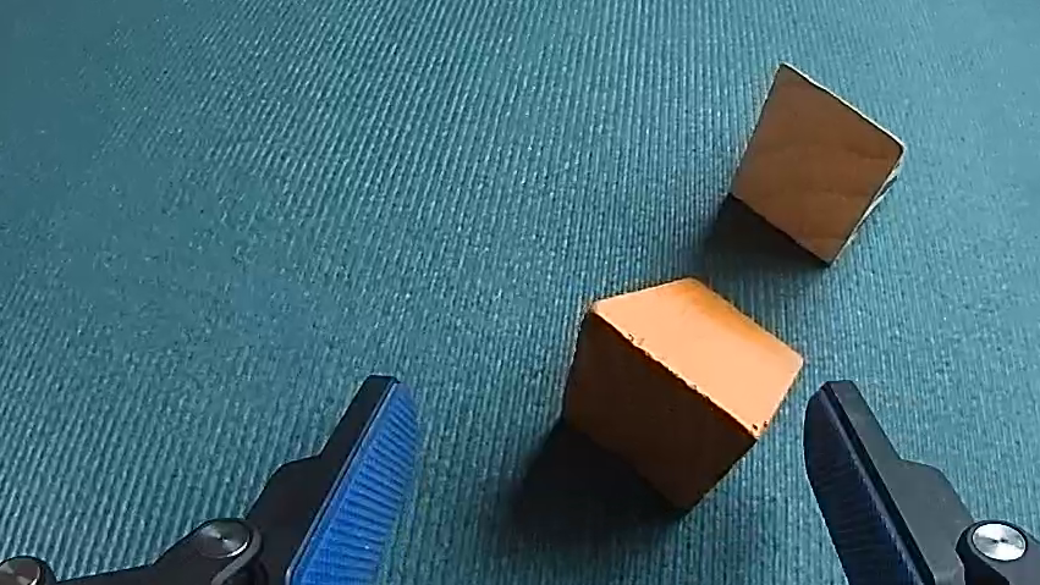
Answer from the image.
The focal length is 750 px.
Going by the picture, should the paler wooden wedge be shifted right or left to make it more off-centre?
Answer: right
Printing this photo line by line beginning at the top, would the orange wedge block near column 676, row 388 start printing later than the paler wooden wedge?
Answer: yes
